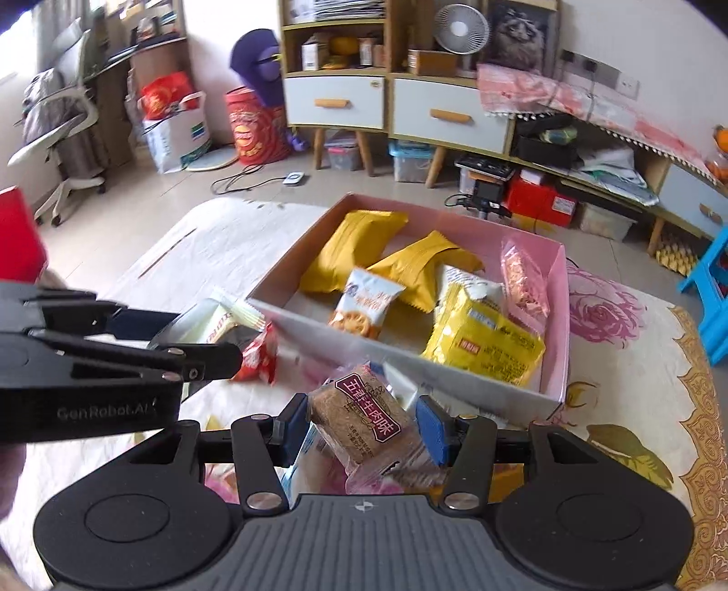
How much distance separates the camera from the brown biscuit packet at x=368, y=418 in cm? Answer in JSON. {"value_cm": 13.1}
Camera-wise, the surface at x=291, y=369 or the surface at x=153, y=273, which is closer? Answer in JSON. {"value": "surface at x=291, y=369"}
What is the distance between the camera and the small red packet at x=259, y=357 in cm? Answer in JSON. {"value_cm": 24.9}
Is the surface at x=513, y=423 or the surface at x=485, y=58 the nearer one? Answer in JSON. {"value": "surface at x=513, y=423"}
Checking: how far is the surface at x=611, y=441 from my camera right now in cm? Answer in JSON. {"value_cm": 21.6}
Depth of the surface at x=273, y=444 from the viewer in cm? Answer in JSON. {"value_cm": 8.7}
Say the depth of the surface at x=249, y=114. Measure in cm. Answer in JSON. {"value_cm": 114.4}
